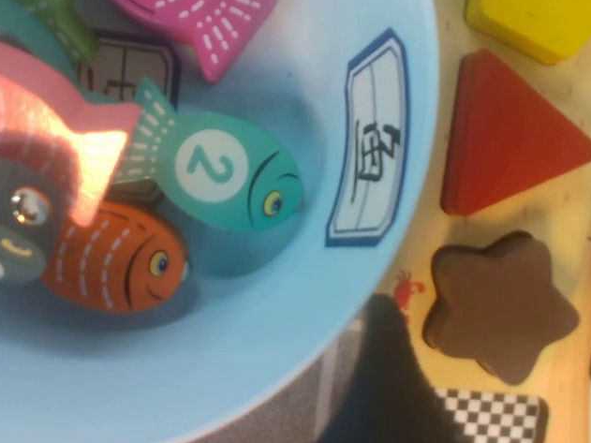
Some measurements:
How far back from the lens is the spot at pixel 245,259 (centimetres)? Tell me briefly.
About 13.0cm from the camera.
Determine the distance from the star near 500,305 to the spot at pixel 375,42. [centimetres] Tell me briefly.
Around 6.6cm, point to point.
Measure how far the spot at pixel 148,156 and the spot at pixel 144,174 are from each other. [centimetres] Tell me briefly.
approx 0.4cm
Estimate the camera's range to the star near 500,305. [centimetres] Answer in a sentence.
Its depth is about 12.9cm.
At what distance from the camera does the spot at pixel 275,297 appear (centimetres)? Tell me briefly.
11.3cm or so.
